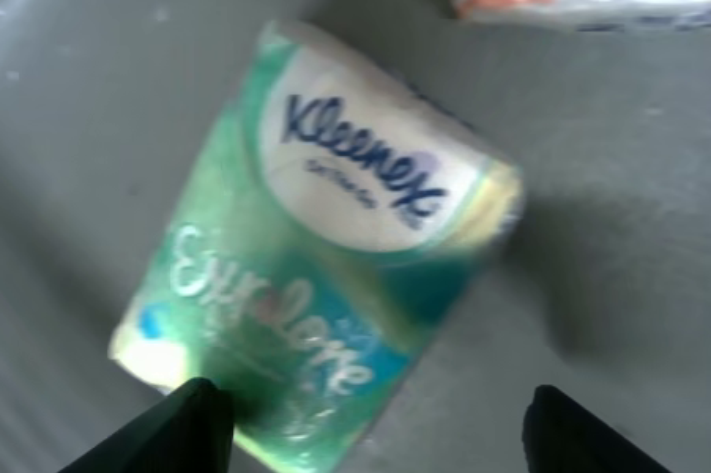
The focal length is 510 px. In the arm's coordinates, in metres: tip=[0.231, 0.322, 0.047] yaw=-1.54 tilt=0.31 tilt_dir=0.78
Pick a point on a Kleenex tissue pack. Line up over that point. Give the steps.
Kleenex tissue pack: pixel (349, 205)
Where the gripper would land: (368, 409)
Offset right in the image: about -0.003 m
Offset up in the image: about 0.039 m
Image right, in the arm's axes = (cos(yaw), sin(yaw)) = (cos(-1.54), sin(-1.54)) = (0.031, -1.000)
Image up, in the arm's axes = (-sin(yaw), cos(yaw)) = (1.000, 0.031)
Move = offset right * image right + offset up * image up = -0.003 * (0.031, -1.000) + 0.039 * (1.000, 0.031) = (0.039, 0.004) m
Goal = tip + move = (0.231, 0.322) + (0.039, 0.004) = (0.270, 0.326) m
Distance to move = sqrt(0.039^2 + 0.004^2) = 0.039 m
Lined up already (within 0.02 m)? 0.039 >= 0.02, so no
